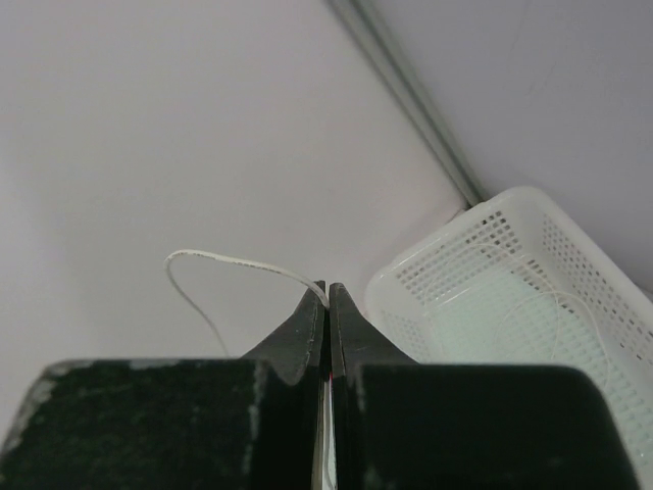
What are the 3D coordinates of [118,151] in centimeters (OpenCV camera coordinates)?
(-21.0, -9.5, 39.1)

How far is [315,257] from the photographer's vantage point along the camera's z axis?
575 millimetres

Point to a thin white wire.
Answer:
(235, 260)

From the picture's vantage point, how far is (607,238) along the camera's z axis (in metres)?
0.44

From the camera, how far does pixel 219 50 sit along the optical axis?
1.283ft

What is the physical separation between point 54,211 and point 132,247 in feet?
0.27

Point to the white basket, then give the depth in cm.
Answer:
(510, 265), 55.6 cm

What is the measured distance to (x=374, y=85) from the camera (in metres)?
0.48

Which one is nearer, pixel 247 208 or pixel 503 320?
pixel 247 208

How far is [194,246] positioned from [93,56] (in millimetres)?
216

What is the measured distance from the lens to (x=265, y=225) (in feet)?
1.68

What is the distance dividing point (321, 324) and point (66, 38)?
375mm

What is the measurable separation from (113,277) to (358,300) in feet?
1.20

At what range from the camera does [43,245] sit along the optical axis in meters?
0.40

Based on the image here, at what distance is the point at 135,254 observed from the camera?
44.8 centimetres

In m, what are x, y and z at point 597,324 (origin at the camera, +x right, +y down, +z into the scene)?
(0.305, 0.087, 0.452)

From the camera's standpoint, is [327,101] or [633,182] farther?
[327,101]

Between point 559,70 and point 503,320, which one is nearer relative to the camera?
point 559,70

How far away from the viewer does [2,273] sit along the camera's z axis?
394mm
